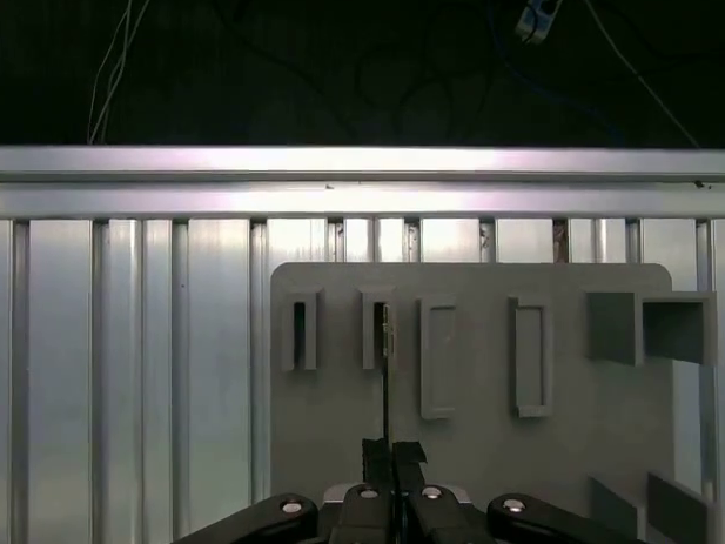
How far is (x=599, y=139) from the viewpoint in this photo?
1.10 metres

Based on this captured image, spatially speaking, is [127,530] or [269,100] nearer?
[127,530]

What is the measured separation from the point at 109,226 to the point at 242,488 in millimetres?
150

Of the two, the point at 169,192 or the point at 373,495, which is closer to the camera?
the point at 373,495

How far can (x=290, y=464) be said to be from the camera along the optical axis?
0.749 ft

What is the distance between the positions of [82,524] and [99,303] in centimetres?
11.1

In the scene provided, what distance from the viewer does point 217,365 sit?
0.24 metres

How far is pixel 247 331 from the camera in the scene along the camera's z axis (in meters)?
0.24

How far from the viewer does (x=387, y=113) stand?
1076mm

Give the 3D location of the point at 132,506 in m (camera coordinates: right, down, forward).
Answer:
(-0.116, 0.119, 0.230)

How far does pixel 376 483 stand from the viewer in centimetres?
12.1

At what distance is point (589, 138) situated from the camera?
1.10 meters

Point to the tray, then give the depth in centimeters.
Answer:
[480,463], 23.2 centimeters

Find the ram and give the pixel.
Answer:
(386,368)

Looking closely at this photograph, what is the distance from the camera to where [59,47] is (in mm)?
1054

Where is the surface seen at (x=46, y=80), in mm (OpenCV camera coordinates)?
(-717, -435, 1048)

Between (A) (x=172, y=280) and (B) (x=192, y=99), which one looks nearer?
(A) (x=172, y=280)

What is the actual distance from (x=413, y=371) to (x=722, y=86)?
4.357 feet

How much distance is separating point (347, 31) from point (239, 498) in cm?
108.4
